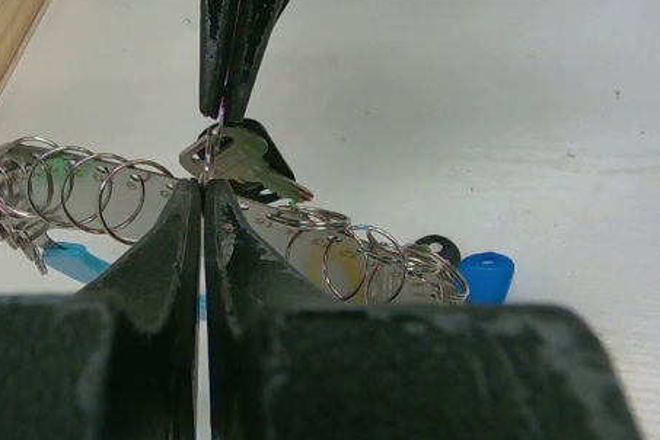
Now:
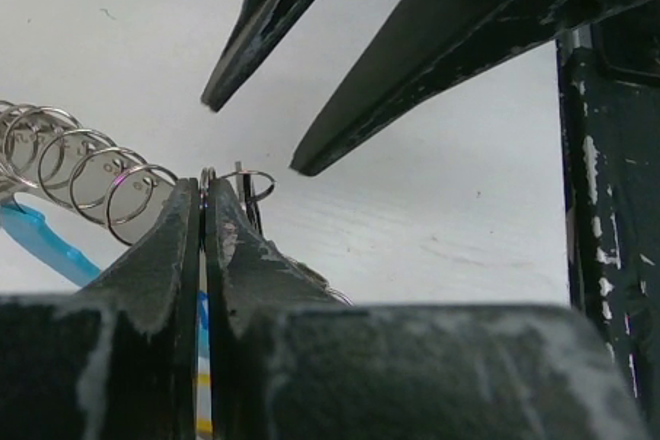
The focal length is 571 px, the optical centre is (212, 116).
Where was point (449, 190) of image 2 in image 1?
[579, 99]
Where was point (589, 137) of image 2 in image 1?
out of view
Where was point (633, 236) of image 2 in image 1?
out of view
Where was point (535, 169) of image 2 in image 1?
out of view
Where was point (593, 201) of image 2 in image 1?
out of view
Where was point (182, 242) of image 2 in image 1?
on the gripper
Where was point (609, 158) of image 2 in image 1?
out of view
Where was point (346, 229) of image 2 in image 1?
[464, 168]
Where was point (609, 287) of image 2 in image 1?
out of view
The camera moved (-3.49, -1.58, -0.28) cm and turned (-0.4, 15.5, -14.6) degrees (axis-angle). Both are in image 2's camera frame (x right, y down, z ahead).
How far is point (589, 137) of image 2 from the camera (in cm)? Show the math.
Same point in image 1: out of view, so can't triangulate
Depth: about 32.7 cm
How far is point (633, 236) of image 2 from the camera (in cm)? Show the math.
Same point in image 1: out of view, so can't triangulate
Depth: about 28.7 cm
